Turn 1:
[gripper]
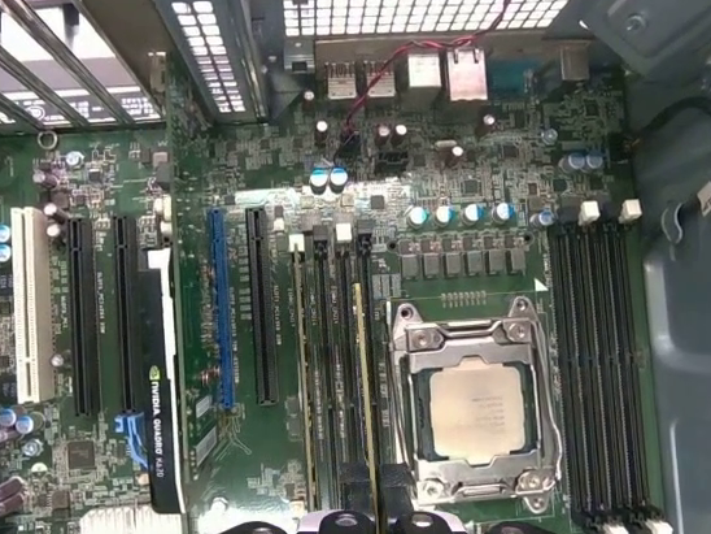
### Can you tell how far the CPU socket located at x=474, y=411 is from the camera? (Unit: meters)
0.235 meters

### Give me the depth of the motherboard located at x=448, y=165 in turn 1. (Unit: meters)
0.252 meters

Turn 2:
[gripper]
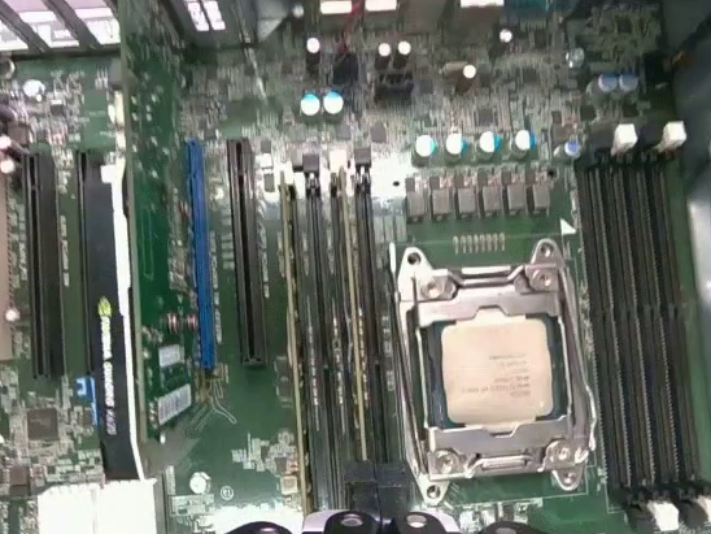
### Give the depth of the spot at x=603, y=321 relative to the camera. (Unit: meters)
0.213 meters

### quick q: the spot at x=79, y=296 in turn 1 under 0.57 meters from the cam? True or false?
true

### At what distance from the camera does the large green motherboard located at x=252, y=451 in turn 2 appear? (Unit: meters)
0.203 meters

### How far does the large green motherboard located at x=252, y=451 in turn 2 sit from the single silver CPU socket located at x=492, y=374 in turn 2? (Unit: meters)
0.101 meters

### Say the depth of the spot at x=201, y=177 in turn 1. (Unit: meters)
0.214 meters

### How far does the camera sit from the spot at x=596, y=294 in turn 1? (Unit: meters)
0.251 meters

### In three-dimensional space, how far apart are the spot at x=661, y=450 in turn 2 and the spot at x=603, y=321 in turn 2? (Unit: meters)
0.057 meters

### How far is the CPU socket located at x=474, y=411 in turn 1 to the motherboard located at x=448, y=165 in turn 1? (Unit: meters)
0.117 meters

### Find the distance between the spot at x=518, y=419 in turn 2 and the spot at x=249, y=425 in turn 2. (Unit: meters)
0.107 meters

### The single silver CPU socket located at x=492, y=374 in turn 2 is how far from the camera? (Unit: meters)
0.204 meters

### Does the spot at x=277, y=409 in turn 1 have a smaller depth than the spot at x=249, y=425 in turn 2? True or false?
false

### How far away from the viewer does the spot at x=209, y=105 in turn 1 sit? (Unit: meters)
0.225 meters

